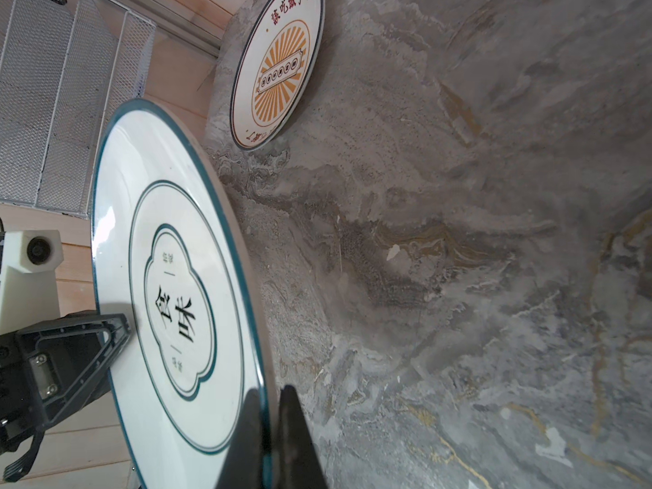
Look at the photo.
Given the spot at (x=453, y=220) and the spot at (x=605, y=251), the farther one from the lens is the spot at (x=453, y=220).
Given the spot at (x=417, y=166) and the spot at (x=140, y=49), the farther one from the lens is the spot at (x=140, y=49).
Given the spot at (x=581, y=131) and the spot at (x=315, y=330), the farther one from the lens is the spot at (x=315, y=330).
